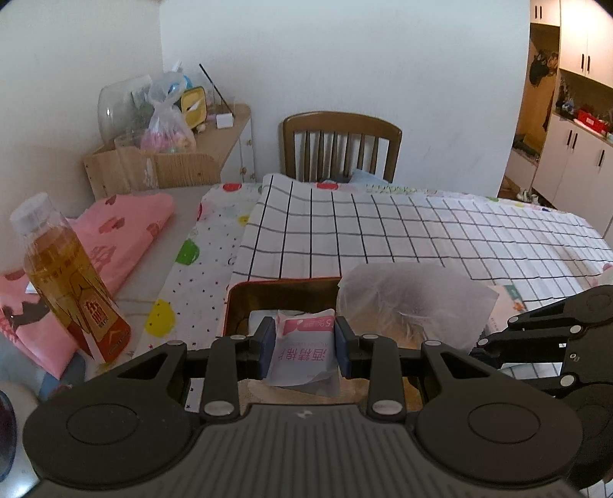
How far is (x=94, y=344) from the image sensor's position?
0.741ft

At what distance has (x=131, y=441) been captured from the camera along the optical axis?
43mm

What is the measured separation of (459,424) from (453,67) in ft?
4.42

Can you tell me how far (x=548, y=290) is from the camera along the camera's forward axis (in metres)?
0.34

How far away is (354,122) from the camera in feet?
3.26

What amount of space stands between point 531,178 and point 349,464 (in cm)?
315.7

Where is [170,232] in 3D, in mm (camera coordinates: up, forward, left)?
(38, 437, 220)

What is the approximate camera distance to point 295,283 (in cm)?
27.6

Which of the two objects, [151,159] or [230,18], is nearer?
[151,159]

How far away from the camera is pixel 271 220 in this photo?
44.6 cm

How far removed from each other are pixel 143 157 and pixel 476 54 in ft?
4.35

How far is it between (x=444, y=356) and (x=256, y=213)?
1.284 ft

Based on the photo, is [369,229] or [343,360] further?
[369,229]

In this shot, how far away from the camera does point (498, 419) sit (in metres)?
0.05

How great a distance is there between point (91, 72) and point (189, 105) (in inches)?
13.36

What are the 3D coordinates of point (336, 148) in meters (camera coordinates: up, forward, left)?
(0.432, 1.103, -0.133)

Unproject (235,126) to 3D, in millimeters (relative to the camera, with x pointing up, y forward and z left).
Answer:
(425, 861, 225)

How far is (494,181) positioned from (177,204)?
151.3 centimetres

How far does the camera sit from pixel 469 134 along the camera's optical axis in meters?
1.11

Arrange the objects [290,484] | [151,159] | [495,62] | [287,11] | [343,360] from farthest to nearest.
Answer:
[495,62]
[287,11]
[151,159]
[343,360]
[290,484]

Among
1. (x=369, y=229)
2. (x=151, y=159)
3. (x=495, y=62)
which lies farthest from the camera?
(x=495, y=62)

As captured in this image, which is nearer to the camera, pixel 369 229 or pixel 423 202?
pixel 369 229

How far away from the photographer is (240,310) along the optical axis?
10.70 inches
